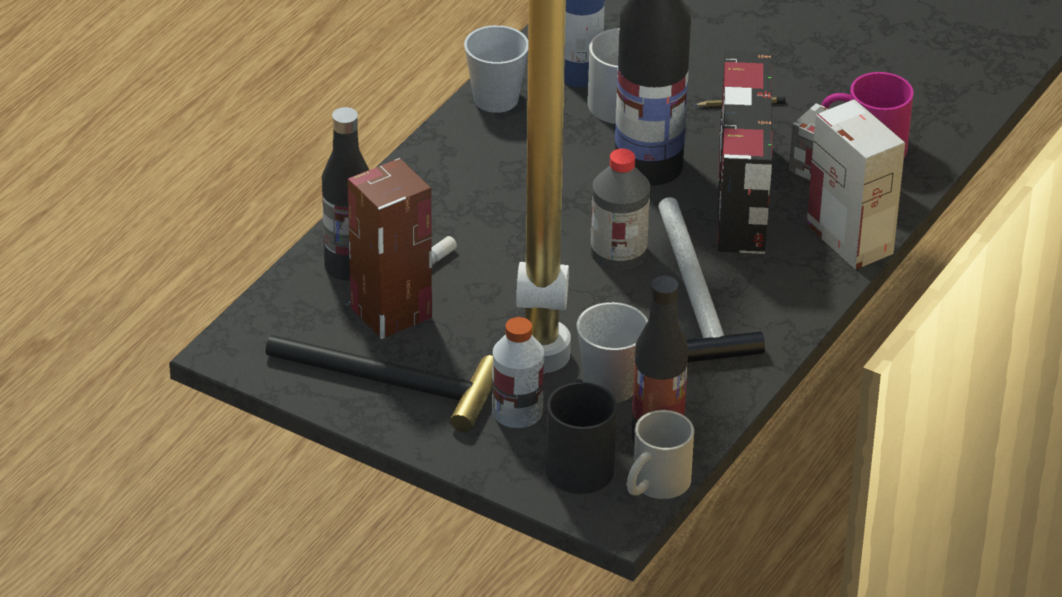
> What distance separates the bottle at (x=660, y=356) from the camera?
Around 3.91 metres.
> camera distance: the point at (x=910, y=322) less than the box at (x=854, y=183)? Answer yes or no.
yes
> So is the cup at (x=496, y=66) further from the camera than 1.8 metres, would you say? Answer yes or no.
yes
> In this picture, how far from the camera is the hammer at (x=702, y=298)?
The depth is 4.18 metres.
